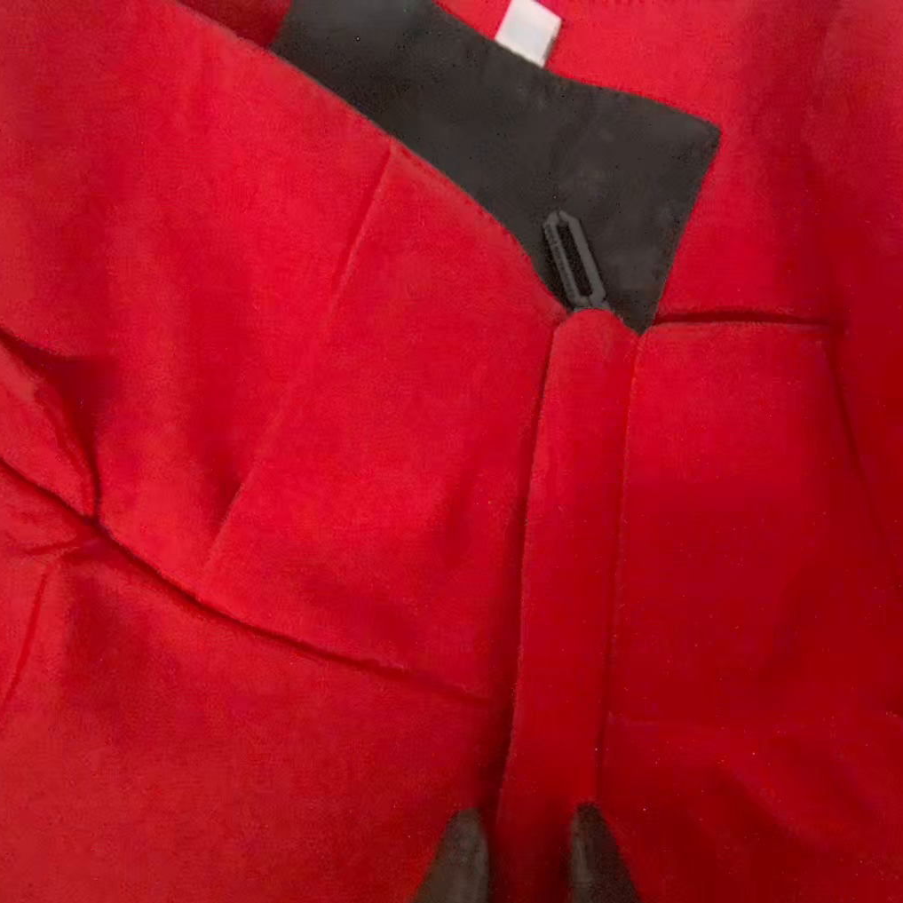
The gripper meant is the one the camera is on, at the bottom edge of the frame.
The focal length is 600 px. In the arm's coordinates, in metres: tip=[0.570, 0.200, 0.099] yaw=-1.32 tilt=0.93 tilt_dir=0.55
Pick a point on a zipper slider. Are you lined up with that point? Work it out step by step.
Zipper slider: pixel (566, 238)
Going straight down, the gripper lands at: (552, 852)
Offset right in the picture ≈ 0.008 m
Offset up in the picture ≈ 0.118 m
Picture right, in the arm's axes = (cos(yaw), sin(yaw)) = (cos(-1.32), sin(-1.32)) = (0.248, -0.969)
Picture up, in the arm's axes = (-sin(yaw), cos(yaw)) = (0.969, 0.248)
Move = offset right × picture right + offset up × picture up = 0.008 × (0.248, -0.969) + 0.118 × (0.969, 0.248) = (0.116, 0.022) m
Target = tip + move = (0.570, 0.200) + (0.116, 0.022) = (0.686, 0.222) m
Length of the move = √(0.116² + 0.022²) = 0.118 m
Lined up (within 0.02 m)? 0.118 ≥ 0.02, so no
